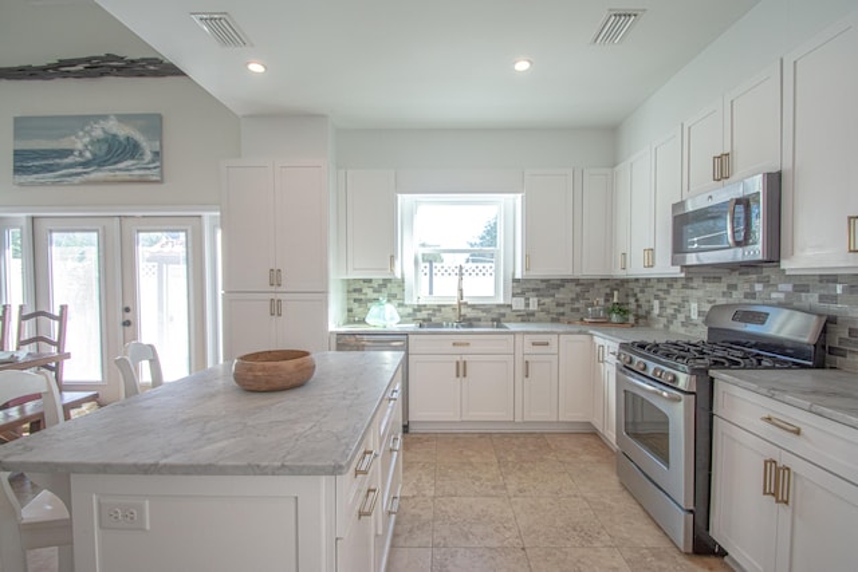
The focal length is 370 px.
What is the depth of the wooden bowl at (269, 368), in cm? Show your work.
Edges: (232, 372), (315, 369)
Actual size ≈ 31.5 cm
Size in pixels = √((315 - 232)² + (372 - 369)²) = 83 px
Depth = focal length · actual size / size in pixels = 370 · 31.5 / 83 = 140.4 cm
